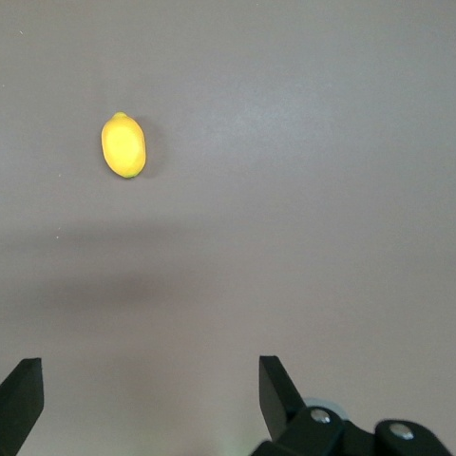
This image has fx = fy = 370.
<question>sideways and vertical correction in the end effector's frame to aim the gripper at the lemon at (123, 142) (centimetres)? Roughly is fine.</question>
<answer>Left: 6 centimetres; up: 14 centimetres.</answer>
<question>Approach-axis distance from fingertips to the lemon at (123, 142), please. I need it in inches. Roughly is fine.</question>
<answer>~14 inches.</answer>
